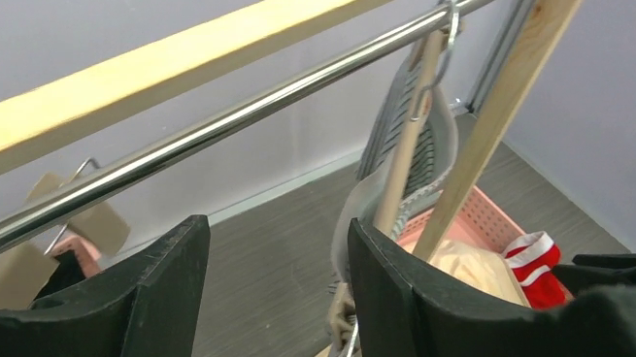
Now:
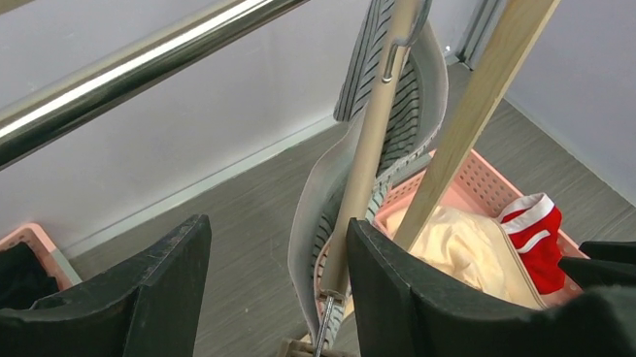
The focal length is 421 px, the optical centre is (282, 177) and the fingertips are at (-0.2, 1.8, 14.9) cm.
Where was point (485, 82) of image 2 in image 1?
[487, 124]
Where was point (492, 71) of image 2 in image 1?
[494, 115]
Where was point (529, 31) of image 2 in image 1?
[523, 84]
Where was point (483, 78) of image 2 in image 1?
[486, 120]
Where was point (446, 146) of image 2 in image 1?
[454, 179]
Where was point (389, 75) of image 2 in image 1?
[417, 115]
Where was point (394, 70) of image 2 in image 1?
[421, 111]
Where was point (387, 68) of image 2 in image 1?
[416, 109]
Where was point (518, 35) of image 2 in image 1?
[514, 87]
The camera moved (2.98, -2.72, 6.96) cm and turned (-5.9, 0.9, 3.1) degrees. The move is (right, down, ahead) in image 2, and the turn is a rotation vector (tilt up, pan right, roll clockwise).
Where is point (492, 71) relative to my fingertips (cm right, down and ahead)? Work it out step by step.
Same point in image 1: (494, 115)
Lens distortion: small
Without the rotation = (494, 115) rotated by (5.9, -0.9, -3.1) degrees = (485, 59)
Disparity in y = 59 - 71 = -12 px
Pixels from centre = 59 - 177 = -118 px
Depth = (focal length * move down - pixels from centre * move ahead) / disparity = (421 * (-2.72) - (-118) * 6.96) / (-12) = (-1145.12 - (-821.28)) / (-12) = -323.84 / (-12) = 27.0 cm
Right of the camera ≈ 13.7 cm
Down from the camera ≈ -6.9 cm
From the fingertips = (right, down, depth) - fingertips = (13.7, -6.9, 27.0) - (-0.2, 1.8, 14.9) = (13.9, -8.7, 12.1) cm
If I closed now, would that point be between the fingertips? no
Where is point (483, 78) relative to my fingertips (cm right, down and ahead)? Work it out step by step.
Same point in image 1: (486, 120)
Lens distortion: small
Without the rotation = (486, 120) rotated by (5.9, -0.9, -3.1) degrees = (477, 65)
Disparity in y = 65 - 78 = -13 px
Pixels from centre = 65 - 177 = -112 px
Depth = (focal length * move down - pixels from centre * move ahead) / disparity = (421 * (-2.72) - (-112) * 6.96) / (-13) = (-1145.12 - (-779.52)) / (-13) = -365.6 / (-13) = 28.1 cm
Right of the camera = (x - centre x) * depth / focal length = (483 - 282) * 28.1 / 421 = 13.4 cm
Down from the camera = (y - centre y) * depth / focal length = (78 - 177) * 28.1 / 421 = -6.6 cm
From the fingertips = (right, down, depth) - fingertips = (13.4, -6.6, 28.1) - (-0.2, 1.8, 14.9) = (13.6, -8.4, 13.2) cm
If I closed now, would that point be between the fingertips? no
